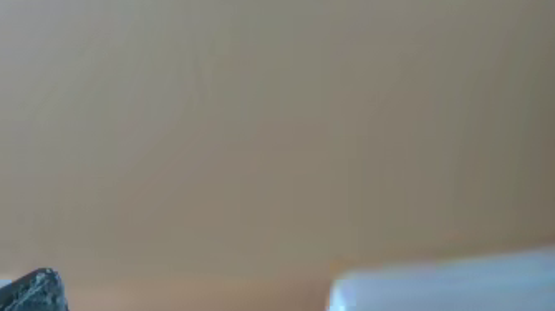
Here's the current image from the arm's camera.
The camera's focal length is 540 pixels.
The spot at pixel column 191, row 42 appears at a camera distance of 24.6 in.
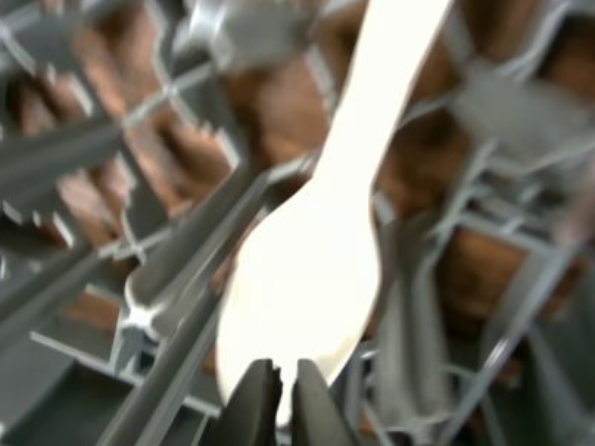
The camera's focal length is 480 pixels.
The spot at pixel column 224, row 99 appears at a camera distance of 6.2 in.
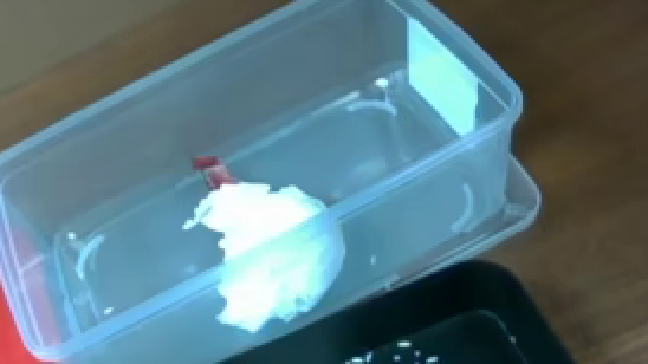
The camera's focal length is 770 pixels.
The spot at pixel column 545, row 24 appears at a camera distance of 25.0 in.
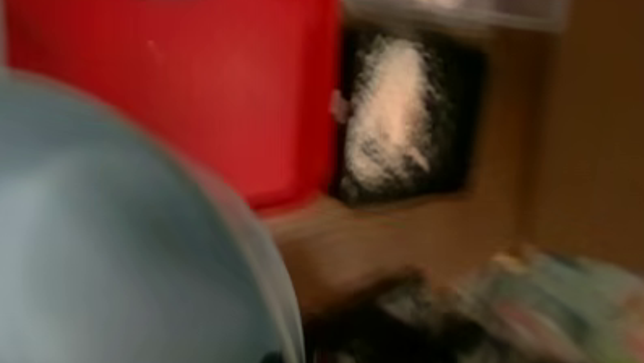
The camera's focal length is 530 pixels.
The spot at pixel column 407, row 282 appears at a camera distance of 27.0 in.
